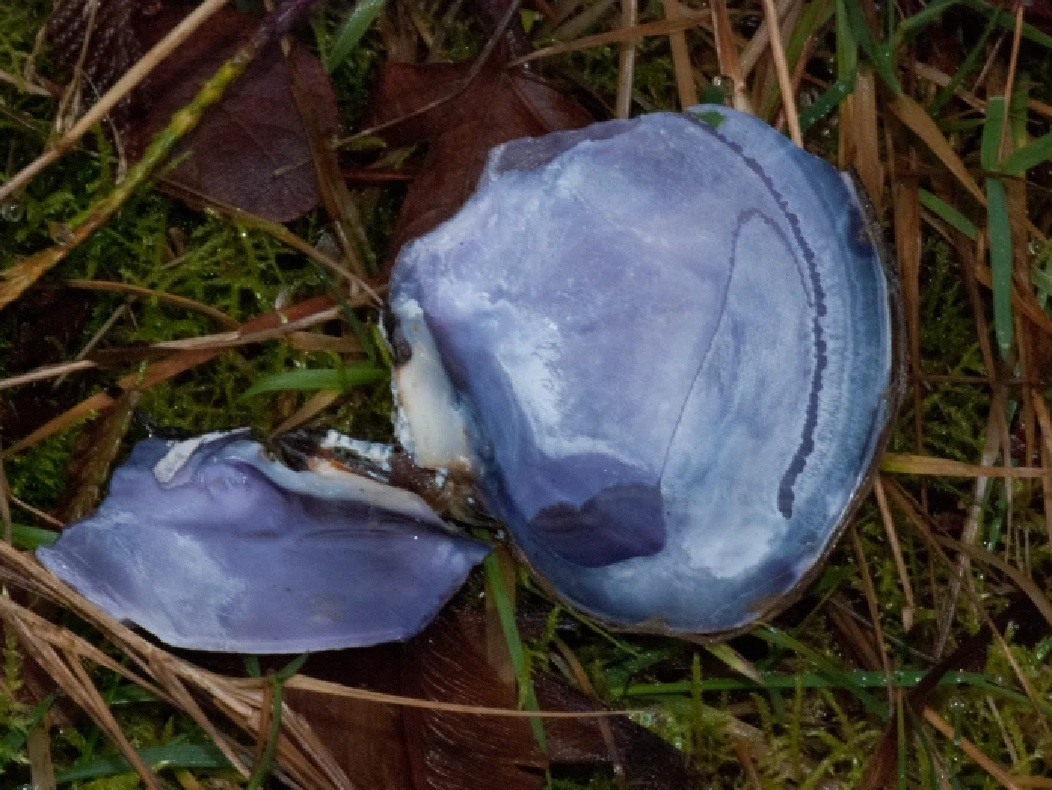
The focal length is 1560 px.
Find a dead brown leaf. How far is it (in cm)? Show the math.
Location: (462, 127)
Edge pixels: (393, 239), (544, 82)
Apparent size = √((544 - 393)² + (239 - 82)²) = 218 px
Physical size ≈ 2.1 cm
Depth = focal length · physical size / apparent size = 1560 · 2.1 / 218 = 15.0 cm
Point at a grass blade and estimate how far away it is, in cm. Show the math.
Location: (999, 262)
Edge pixels: (995, 178), (1005, 355)
Apparent size = √((1005 - 995)² + (355 - 178)²) = 177 px
Physical size ≈ 1.7 cm
Depth = focal length · physical size / apparent size = 1560 · 1.7 / 177 = 15.0 cm
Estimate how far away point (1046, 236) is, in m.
0.156
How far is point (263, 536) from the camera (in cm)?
14.7
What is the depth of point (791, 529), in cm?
14.4
